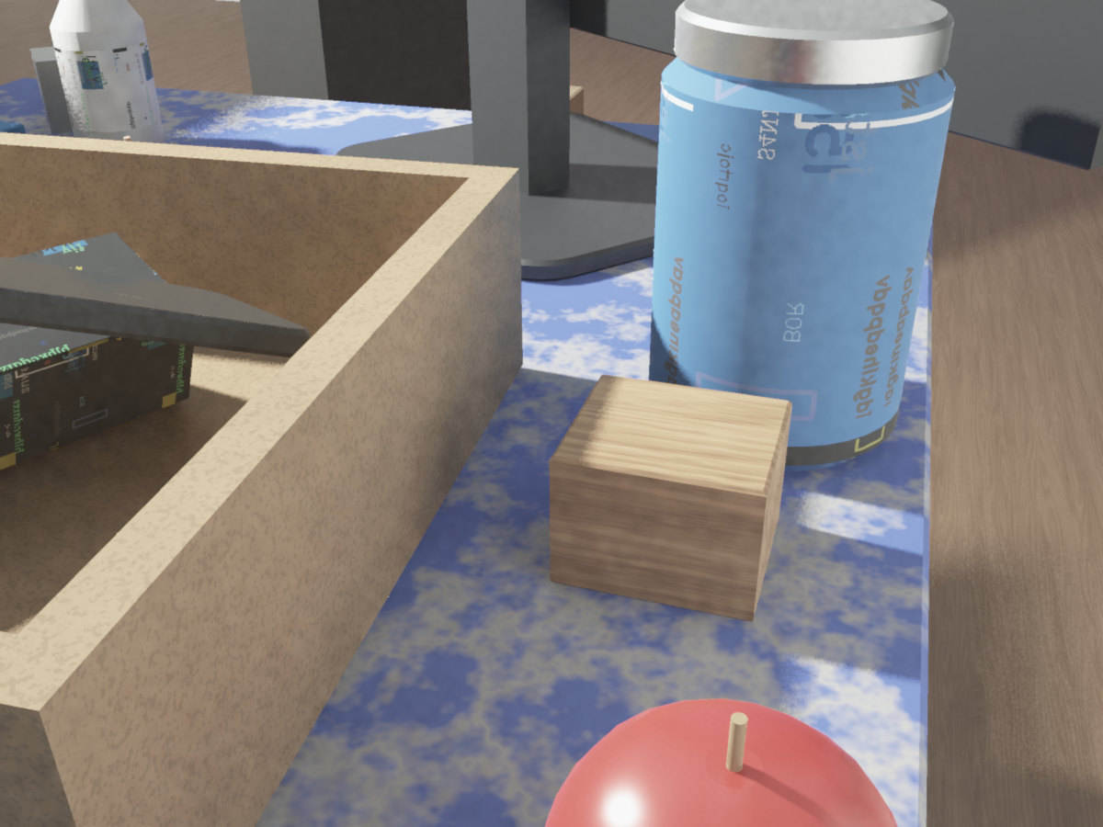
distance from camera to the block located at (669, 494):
27.4 cm
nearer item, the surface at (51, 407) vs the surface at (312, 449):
the surface at (312, 449)
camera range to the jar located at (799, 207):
30.0 cm
